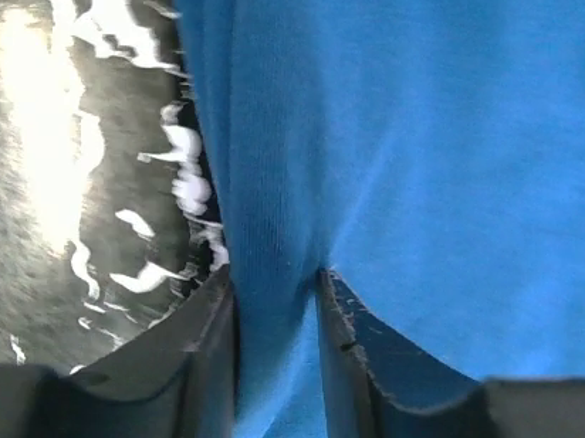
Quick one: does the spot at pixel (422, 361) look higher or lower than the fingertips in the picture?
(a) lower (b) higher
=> a
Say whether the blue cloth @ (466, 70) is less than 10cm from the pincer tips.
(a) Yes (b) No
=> a
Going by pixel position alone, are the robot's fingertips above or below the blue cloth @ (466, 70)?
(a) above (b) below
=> b
